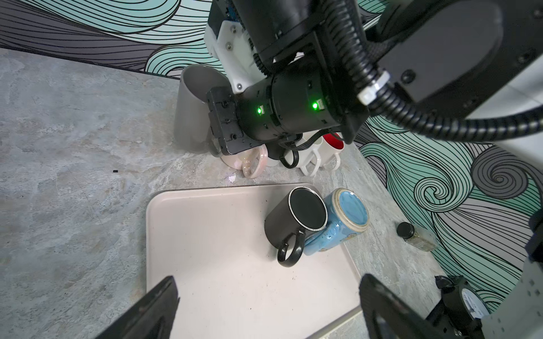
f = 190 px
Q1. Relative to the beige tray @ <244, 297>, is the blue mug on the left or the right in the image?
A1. Right

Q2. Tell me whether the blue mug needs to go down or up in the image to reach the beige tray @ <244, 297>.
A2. Down

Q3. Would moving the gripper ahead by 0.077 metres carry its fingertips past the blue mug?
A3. No

